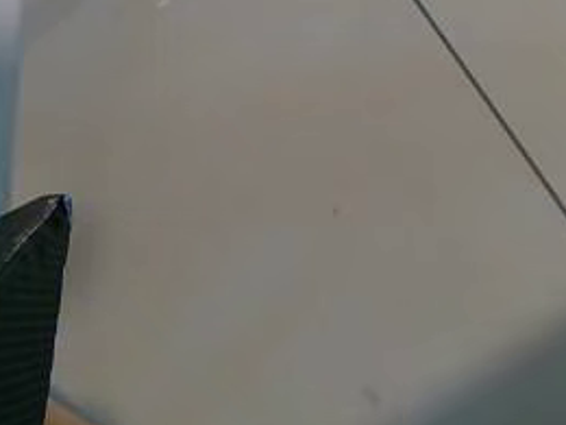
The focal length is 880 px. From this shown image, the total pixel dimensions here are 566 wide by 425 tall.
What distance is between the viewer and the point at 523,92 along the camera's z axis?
2.117 feet

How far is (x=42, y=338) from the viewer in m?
0.10

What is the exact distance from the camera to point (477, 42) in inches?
25.74

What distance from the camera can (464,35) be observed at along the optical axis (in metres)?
0.65

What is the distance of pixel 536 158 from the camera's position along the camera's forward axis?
63.1 centimetres

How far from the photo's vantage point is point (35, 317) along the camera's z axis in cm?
9.8
